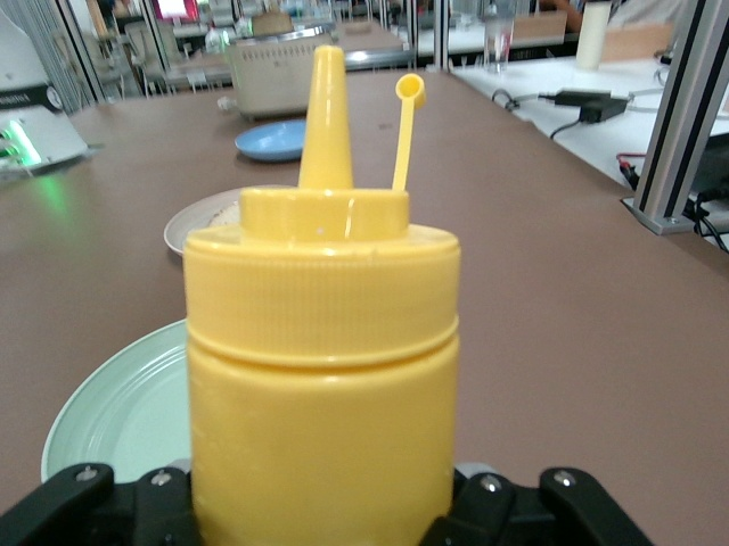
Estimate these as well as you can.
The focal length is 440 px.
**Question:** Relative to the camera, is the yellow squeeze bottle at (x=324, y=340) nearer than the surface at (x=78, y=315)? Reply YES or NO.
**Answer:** YES.

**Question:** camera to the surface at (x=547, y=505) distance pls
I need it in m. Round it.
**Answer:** 0.10 meters, roughly.

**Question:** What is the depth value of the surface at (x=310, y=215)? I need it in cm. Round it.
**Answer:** About 8 centimeters from the camera.

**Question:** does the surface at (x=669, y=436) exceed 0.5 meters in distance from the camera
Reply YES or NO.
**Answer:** NO.

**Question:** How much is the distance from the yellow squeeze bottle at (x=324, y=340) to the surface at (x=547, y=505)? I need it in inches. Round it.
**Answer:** Roughly 3 inches.

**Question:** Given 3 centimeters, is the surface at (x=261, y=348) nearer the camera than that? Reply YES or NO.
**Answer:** NO.

